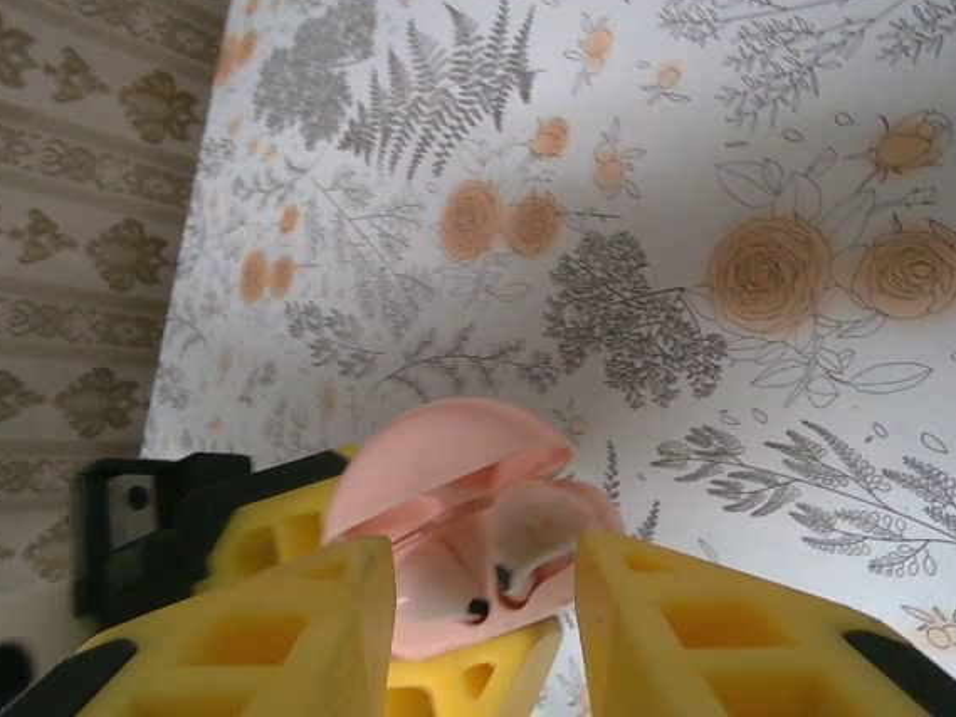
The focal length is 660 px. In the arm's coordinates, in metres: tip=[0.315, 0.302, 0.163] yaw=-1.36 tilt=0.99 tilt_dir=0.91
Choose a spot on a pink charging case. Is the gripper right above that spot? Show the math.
Pink charging case: pixel (456, 481)
Spot straight below the gripper: (564, 552)
Offset right in the picture ≈ -0.011 m
Offset up in the picture ≈ 0.012 m
Picture right, in the arm's axes = (cos(yaw), sin(yaw)) = (cos(-1.36), sin(-1.36)) = (0.209, -0.978)
Picture up, in the arm's axes = (-sin(yaw), cos(yaw)) = (0.978, 0.209)
Move = offset right × picture right + offset up × picture up = -0.011 × (0.209, -0.978) + 0.012 × (0.978, 0.209) = (0.009, 0.013) m
Goal = tip + move = (0.315, 0.302) + (0.009, 0.013) = (0.324, 0.315) m
Distance to move = √(0.009² + 0.013²) = 0.016 m
Lined up (within 0.02 m)? 0.016 < 0.02, so yes
